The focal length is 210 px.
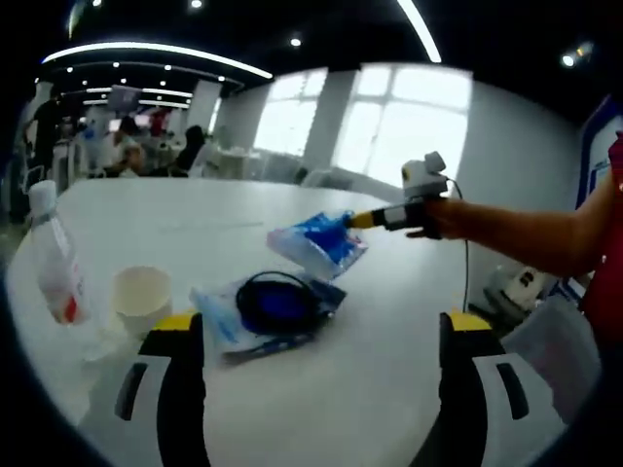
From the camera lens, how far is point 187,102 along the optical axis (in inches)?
161.07

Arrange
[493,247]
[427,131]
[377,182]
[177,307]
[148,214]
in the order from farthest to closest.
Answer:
[377,182], [427,131], [148,214], [493,247], [177,307]

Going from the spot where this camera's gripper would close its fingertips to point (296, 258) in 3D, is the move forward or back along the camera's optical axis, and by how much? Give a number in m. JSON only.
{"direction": "forward", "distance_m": 0.119}

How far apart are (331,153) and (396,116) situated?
3.644ft

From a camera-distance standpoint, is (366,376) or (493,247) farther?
(493,247)

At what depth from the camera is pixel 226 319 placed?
8.48 inches

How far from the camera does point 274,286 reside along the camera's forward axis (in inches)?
11.73

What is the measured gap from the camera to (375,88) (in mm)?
2398

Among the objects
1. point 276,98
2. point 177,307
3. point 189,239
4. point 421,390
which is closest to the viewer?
point 421,390

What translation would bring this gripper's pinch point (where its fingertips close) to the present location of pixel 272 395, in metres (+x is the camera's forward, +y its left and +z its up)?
(0.026, 0.045, -0.115)

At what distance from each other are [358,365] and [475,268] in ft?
6.88

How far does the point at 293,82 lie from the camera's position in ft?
11.16

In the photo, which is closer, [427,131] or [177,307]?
[177,307]

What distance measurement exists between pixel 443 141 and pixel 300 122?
2448 millimetres

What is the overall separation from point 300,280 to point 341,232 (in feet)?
0.37

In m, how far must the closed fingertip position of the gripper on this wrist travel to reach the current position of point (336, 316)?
0.20

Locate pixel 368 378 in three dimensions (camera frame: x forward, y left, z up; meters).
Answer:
(0.194, -0.058, -0.180)

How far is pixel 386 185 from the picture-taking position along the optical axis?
8.133ft

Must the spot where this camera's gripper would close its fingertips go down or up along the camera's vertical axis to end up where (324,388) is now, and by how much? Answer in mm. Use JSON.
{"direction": "down", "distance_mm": 122}

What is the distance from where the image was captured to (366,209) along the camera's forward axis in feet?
4.10

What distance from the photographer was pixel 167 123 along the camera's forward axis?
3963 millimetres

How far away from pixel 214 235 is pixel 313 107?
3.42 metres

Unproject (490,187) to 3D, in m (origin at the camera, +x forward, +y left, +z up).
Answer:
(1.622, -1.822, 0.439)

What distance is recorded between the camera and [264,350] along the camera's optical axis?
7.79 inches

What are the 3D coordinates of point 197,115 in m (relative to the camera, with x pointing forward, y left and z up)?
(4.156, 3.253, 2.995)

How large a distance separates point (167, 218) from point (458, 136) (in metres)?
2.62

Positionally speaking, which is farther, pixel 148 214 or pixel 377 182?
pixel 377 182
